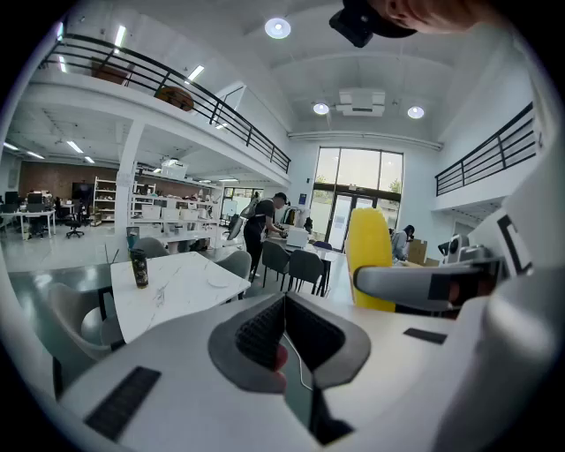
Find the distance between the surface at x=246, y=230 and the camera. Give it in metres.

roughly 1.879 m

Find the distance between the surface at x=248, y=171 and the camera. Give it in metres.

roughly 4.424 m

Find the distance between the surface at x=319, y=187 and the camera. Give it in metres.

roughly 5.222 m

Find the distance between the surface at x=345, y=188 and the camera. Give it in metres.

roughly 4.810 m

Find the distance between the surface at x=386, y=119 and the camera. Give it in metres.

roughly 3.323 m

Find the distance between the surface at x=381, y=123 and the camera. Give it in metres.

roughly 3.427 m

